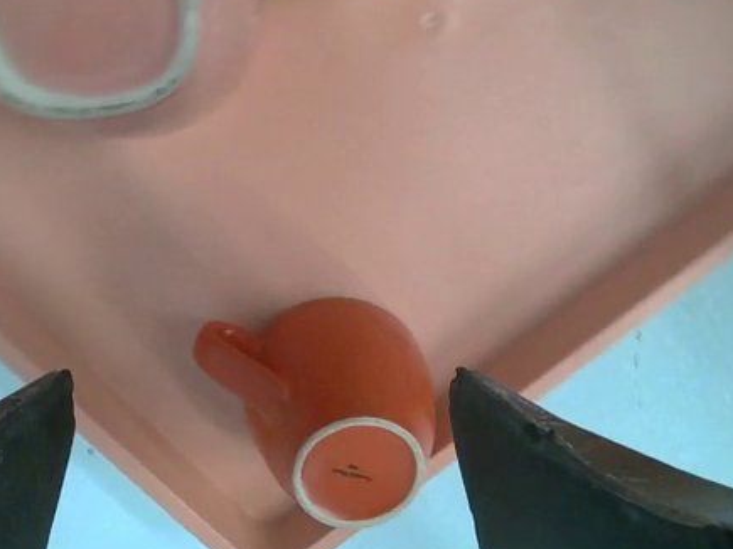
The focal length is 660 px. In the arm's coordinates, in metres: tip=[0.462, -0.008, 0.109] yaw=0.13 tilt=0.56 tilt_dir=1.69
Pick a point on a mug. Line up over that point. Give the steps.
Mug: pixel (334, 384)
Going straight down, the gripper lands at: (263, 283)
Gap right in the picture: about 0.020 m
Gap up in the picture: about -0.017 m
Picture right, in the arm's axes = (cos(yaw), sin(yaw)) = (cos(0.13), sin(0.13)) = (0.992, 0.130)
Picture up, in the arm's axes = (-sin(yaw), cos(yaw)) = (-0.130, 0.992)
Move = gap right * picture right + gap up * picture up = 0.020 * (0.992, 0.130) + (-0.017) * (-0.130, 0.992) = (0.022, -0.014) m
New position = tip + move = (0.462, -0.008) + (0.022, -0.014) = (0.484, -0.022) m
Distance to move = sqrt(0.022^2 + (-0.014)^2) = 0.026 m
Lined up before the move (within 0.02 m)? 0.026 >= 0.02, so no
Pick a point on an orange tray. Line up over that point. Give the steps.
Orange tray: pixel (506, 142)
Going straight down, the gripper lands at: (263, 283)
Gap right in the picture: about 0.079 m
Gap up in the picture: about 0.047 m
Picture right, in the arm's axes = (cos(yaw), sin(yaw)) = (cos(0.13), sin(0.13)) = (0.992, 0.130)
Picture up, in the arm's axes = (-sin(yaw), cos(yaw)) = (-0.130, 0.992)
Move = gap right * picture right + gap up * picture up = 0.079 * (0.992, 0.130) + 0.047 * (-0.130, 0.992) = (0.072, 0.057) m
New position = tip + move = (0.462, -0.008) + (0.072, 0.057) = (0.534, 0.049) m
Distance to move = sqrt(0.072^2 + 0.057^2) = 0.092 m
Lined up before the move (within 0.02 m)? 0.092 >= 0.02, so no
